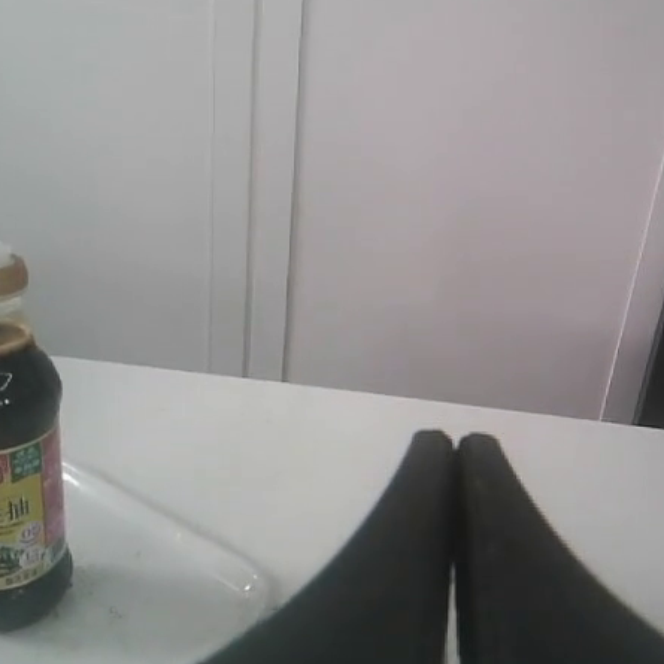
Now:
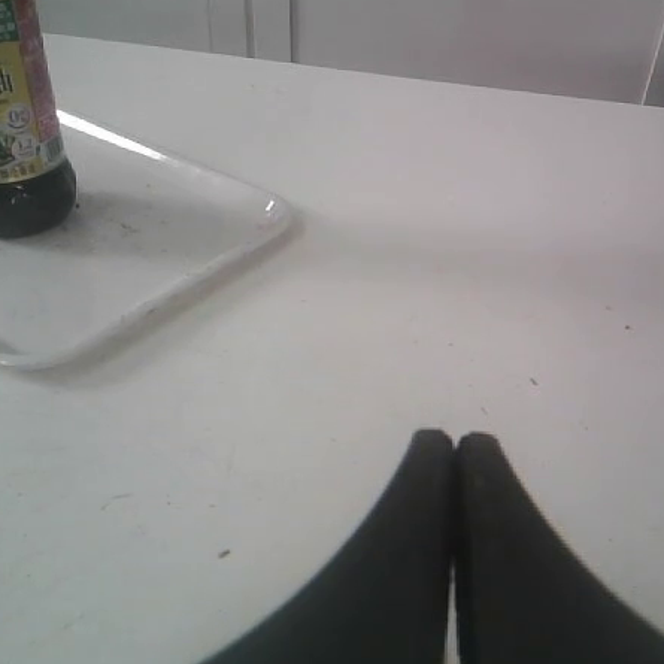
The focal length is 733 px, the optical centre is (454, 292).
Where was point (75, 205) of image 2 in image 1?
[68, 586]
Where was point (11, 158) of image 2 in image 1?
[17, 568]
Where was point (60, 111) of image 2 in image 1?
[65, 463]
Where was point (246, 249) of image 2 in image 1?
[224, 640]
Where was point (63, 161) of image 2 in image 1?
[63, 555]
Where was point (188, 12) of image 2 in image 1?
[193, 289]
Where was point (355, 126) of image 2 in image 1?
[336, 461]
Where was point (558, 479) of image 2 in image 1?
out of view
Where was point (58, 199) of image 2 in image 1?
[55, 590]
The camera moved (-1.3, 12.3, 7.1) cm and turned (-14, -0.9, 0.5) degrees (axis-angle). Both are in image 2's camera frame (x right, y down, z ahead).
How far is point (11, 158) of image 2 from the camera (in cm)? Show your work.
Same point in image 1: (17, 568)
Lens distortion: small
Corrected for the turn = (17, 568) rotated by (14, 0.9, -0.5) degrees = (59, 379)
Disparity in y = 379 - 158 = 221 px
Pixels from centre = 379 - 292 = 87 px
Depth = (focal length · move down - pixels from centre · move ahead) / disparity = (733 · 12.3 - 87 · 7.1) / 221 = (9015.9 - 617.7) / 221 = 8398.2 / 221 = 38.0 cm
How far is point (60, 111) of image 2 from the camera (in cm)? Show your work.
Same point in image 1: (65, 463)
Lens distortion: small
Corrected for the turn = (65, 463) rotated by (14, 0.9, -0.5) degrees = (90, 283)
Disparity in y = 283 - 111 = 172 px
Pixels from centre = 283 - 292 = -9 px
Depth = (focal length · move down - pixels from centre · move ahead) / disparity = (733 · 12.3 - (-9) · 7.1) / 172 = (9015.9 - (-63.9)) / 172 = 9079.8 / 172 = 52.8 cm
